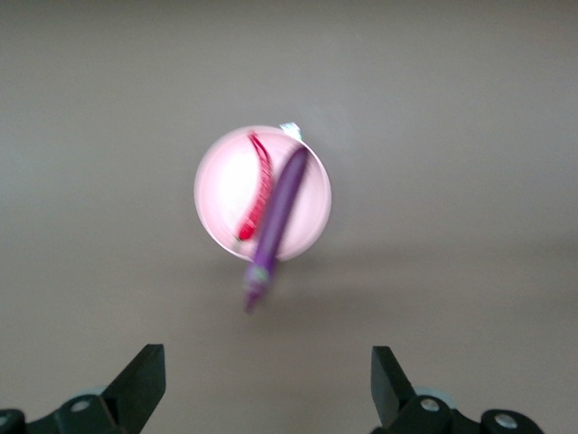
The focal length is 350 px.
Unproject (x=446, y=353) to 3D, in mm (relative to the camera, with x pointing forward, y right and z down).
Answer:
(557, 248, 212)

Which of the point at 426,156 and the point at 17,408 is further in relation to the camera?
the point at 17,408

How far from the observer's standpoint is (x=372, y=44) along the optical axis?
1.684 ft

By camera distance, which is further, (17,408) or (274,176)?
(17,408)

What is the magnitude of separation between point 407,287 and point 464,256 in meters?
0.100

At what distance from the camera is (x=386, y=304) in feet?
1.815

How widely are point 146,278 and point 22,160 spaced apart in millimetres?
268

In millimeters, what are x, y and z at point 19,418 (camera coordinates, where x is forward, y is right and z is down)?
(97, -76, 55)

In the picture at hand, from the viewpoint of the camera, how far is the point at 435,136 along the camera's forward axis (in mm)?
525

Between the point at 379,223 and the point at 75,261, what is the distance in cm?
48.8

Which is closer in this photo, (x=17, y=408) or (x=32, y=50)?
(x=32, y=50)

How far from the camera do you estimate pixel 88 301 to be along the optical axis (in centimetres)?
56.3

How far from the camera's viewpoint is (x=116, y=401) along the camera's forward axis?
0.370 ft

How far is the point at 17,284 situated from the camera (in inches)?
22.20

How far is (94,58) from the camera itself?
0.526 meters

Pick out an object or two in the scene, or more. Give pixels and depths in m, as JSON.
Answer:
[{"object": "chili", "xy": [265, 176], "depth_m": 0.534}, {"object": "eggplant", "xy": [277, 213], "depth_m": 0.503}, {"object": "plate", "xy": [215, 194], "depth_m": 0.535}]

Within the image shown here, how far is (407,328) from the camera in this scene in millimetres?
555

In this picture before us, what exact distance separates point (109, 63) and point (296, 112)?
0.962 ft
